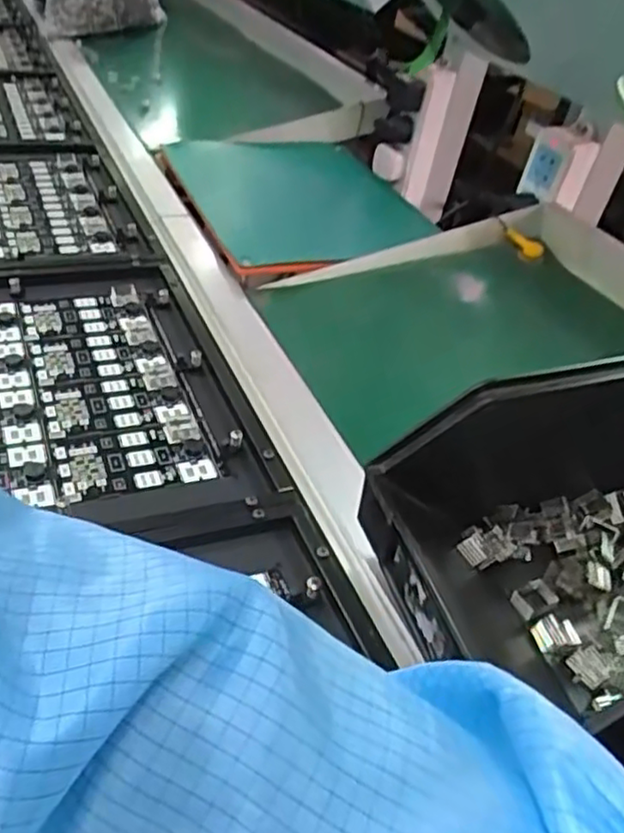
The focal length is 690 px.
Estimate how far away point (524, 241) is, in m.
0.64
